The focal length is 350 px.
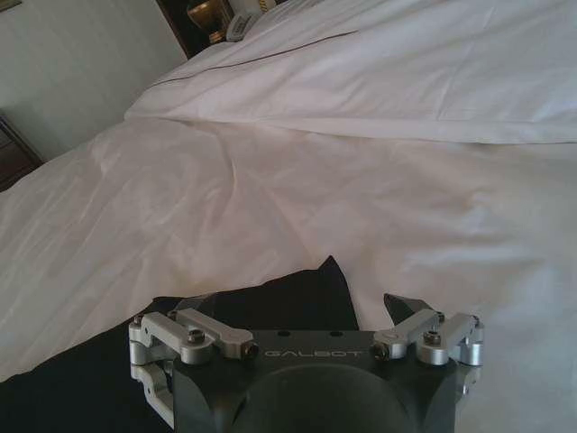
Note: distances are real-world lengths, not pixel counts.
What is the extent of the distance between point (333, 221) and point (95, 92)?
10.811 feet

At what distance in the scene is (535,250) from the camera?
0.238 meters

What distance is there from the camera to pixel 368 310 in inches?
10.25

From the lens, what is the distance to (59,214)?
712mm

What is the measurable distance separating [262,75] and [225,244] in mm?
375

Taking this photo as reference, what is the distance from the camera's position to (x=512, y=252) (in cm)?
24.5

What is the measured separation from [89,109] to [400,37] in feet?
10.536

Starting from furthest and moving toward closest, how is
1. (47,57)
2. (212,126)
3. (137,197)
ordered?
(47,57) > (212,126) > (137,197)

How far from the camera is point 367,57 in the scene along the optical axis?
0.463 m

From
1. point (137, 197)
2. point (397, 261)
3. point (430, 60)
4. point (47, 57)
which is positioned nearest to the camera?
point (397, 261)

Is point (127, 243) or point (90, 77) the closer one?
point (127, 243)

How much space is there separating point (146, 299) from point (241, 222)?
133mm

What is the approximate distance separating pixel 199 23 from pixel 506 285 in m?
2.376

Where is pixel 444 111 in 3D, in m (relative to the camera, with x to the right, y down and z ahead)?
(0.162, -0.109, 0.354)

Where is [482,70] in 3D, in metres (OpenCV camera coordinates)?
(0.192, -0.144, 0.338)

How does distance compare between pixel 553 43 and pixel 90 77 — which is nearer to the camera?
pixel 553 43

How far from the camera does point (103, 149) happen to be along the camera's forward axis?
100.7cm

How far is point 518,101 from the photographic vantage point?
302 millimetres

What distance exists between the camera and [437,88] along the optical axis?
0.367m

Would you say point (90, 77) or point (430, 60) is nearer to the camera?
point (430, 60)

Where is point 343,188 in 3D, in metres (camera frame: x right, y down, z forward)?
(0.063, -0.034, 0.382)

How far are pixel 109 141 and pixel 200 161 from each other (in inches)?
22.64

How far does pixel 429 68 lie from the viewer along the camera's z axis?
386mm
